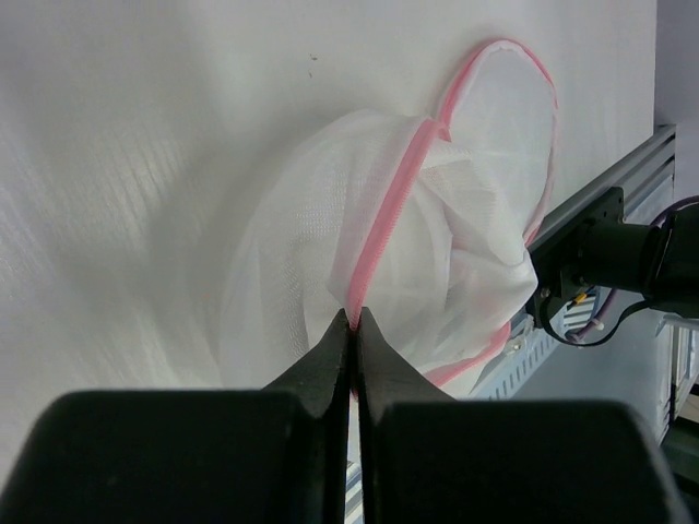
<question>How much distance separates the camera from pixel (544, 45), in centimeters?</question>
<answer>About 34.0 centimeters.</answer>
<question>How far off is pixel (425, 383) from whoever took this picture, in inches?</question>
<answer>About 3.3 inches.</answer>
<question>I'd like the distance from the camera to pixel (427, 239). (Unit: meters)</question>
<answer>About 0.224 meters.</answer>
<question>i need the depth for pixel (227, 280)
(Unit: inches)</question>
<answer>About 7.8 inches.</answer>
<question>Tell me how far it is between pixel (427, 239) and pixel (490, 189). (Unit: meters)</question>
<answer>About 0.044 meters.</answer>
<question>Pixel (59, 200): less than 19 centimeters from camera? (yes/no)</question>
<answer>Yes.</answer>
